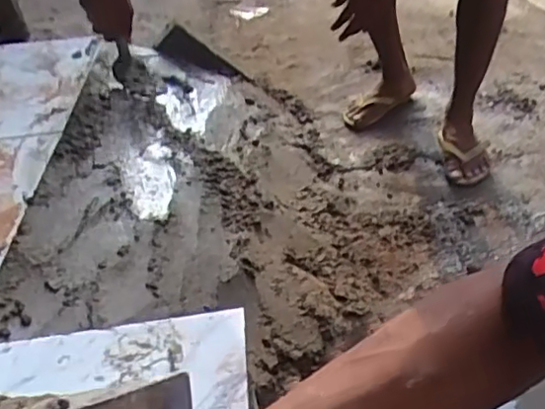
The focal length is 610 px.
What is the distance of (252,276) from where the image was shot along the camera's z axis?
966 mm

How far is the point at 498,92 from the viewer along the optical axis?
1.66 meters

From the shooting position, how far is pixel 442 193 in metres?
1.29

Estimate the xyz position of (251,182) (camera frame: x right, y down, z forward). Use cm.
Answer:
(-4.0, -4.3, 120.0)

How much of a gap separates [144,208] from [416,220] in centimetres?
54.7

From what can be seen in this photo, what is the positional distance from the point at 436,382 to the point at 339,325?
1.984 feet

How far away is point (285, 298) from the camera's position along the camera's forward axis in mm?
971

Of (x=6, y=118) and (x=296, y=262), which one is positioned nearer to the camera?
(x=296, y=262)

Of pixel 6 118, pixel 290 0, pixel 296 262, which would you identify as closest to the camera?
pixel 296 262

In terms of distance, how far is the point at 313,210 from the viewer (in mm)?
1236

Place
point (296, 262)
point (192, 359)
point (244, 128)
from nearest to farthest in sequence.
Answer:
1. point (192, 359)
2. point (296, 262)
3. point (244, 128)

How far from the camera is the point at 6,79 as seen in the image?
1.35 metres

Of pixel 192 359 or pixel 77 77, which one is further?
pixel 77 77

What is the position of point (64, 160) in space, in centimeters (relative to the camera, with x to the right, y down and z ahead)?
(-34.2, -7.4, 105.4)

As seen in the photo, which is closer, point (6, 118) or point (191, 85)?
point (6, 118)

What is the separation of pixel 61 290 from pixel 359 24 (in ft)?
2.78

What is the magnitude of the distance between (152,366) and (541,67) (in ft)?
5.22

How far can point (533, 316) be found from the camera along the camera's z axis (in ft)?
1.12

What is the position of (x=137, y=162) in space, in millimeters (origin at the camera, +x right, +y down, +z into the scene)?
(-235, -74, 1106)

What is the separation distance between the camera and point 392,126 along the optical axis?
5.195ft

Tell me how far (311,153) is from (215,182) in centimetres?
37.6

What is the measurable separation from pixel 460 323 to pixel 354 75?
1.56 metres

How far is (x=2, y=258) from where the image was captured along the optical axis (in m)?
0.83
